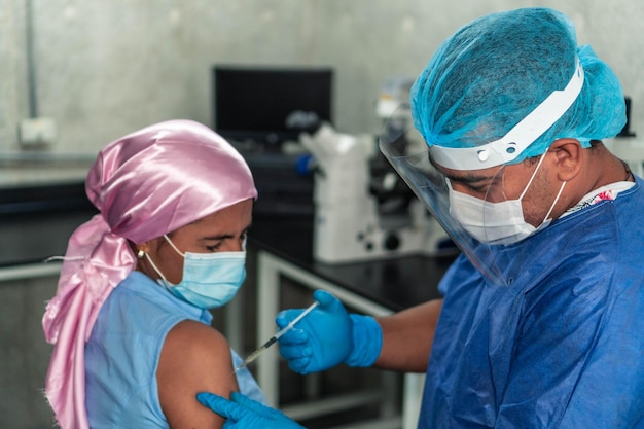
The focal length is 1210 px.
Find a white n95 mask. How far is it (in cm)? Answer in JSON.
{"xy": [496, 216], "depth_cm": 168.3}
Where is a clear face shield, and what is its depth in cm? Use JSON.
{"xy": [483, 185], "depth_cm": 167.0}
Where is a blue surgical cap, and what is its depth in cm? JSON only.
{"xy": [513, 82], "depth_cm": 159.1}
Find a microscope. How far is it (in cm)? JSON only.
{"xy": [363, 203], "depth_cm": 287.8}
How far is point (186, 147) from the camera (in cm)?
184.5
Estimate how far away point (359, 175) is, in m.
2.846
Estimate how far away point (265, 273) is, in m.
3.082
